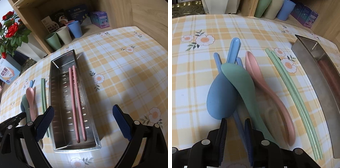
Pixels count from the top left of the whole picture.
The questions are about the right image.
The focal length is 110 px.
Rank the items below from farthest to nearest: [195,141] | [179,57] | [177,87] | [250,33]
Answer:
[250,33] > [179,57] > [177,87] > [195,141]

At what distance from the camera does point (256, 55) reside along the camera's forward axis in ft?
0.671

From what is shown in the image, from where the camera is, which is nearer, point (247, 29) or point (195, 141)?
point (195, 141)

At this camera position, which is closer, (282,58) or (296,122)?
(296,122)

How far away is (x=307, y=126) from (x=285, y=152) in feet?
0.364

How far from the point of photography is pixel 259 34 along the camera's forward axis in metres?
0.253

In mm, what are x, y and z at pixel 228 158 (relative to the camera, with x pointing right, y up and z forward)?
(-27, -84, 102)

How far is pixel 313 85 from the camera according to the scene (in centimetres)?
21.4

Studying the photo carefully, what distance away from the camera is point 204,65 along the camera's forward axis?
0.157 m

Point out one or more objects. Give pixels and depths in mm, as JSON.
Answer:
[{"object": "blue chopsticks", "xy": [238, 122], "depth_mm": 129}]

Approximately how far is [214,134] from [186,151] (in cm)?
3.1

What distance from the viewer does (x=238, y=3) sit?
30.1 centimetres

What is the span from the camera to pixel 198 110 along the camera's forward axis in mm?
120

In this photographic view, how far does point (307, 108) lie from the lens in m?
0.180

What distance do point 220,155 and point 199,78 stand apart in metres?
0.115

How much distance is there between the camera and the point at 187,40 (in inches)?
6.97

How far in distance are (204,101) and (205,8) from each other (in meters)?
0.344

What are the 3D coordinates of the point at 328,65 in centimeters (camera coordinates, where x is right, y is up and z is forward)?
(19.4, 5.1, 24.6)
